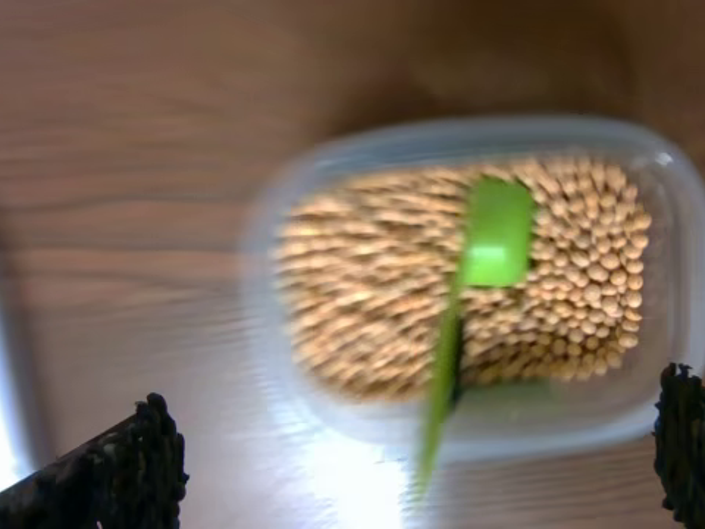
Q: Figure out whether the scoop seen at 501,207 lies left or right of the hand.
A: Right, judging by the image.
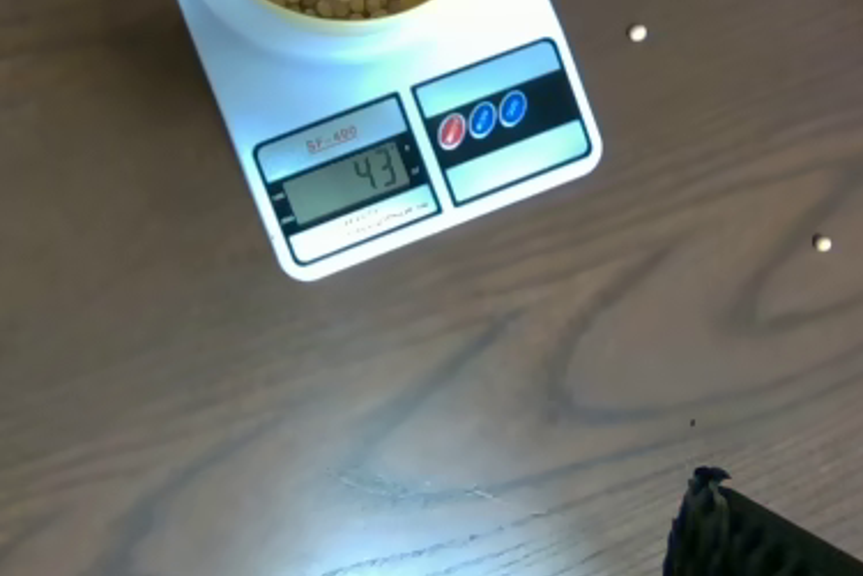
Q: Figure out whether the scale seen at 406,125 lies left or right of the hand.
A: Right, judging by the image.
